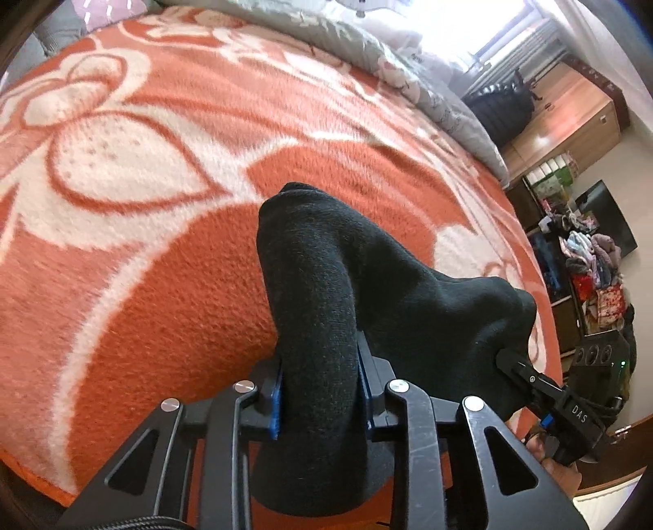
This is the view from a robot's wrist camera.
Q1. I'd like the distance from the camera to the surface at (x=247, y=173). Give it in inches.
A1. 9.7

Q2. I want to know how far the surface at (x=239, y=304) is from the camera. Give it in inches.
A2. 7.2

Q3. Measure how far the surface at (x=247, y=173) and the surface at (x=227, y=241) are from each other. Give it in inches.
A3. 3.6

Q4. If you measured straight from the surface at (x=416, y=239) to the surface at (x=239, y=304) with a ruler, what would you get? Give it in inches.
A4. 10.2

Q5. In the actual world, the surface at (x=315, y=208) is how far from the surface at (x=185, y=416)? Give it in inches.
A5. 4.1

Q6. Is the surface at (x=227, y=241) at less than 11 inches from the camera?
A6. yes

